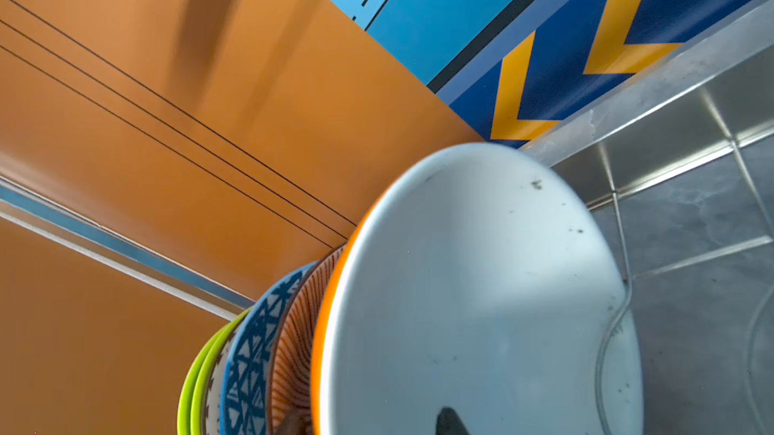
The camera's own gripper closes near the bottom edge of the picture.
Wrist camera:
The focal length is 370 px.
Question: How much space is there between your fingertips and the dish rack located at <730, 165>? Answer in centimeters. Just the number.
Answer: 18.5

